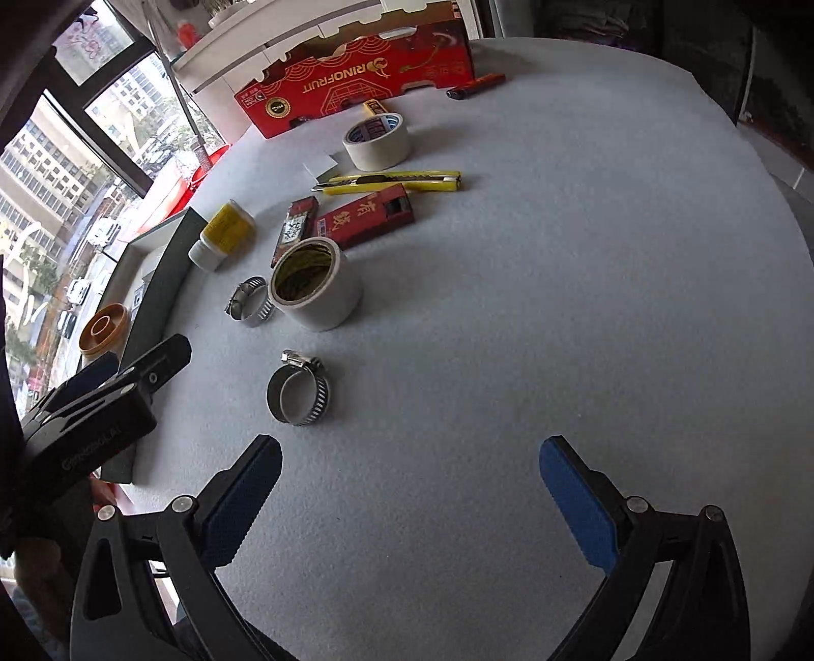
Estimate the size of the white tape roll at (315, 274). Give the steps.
Actual span ≈ 4.3 cm
Edge pixels: (290, 317), (342, 252)
Span in pixels = √((342 − 290)² + (317 − 252)²) = 83 px
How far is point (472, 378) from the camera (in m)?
0.146
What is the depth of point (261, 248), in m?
0.229
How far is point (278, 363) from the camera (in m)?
0.180
